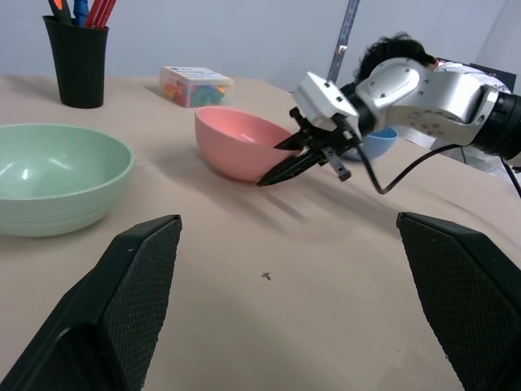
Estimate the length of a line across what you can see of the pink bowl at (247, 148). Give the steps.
True size ≈ 10.9 cm
Edges: (195, 131), (283, 160)
Size in the image = √((283 - 195)² + (160 - 131)²) = 93 px
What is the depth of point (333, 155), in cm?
32.5
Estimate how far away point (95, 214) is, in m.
0.243
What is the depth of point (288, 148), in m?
0.354
